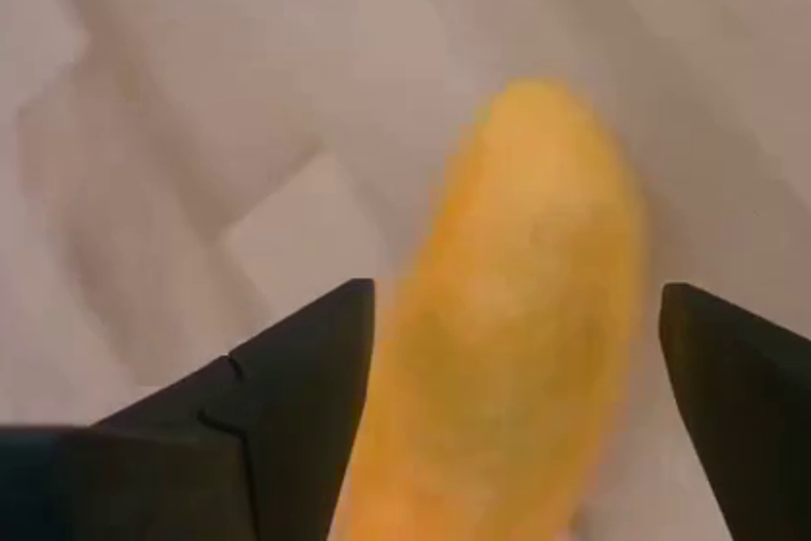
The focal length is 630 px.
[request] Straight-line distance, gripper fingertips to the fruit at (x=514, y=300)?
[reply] 4.0 cm from the fingertips.
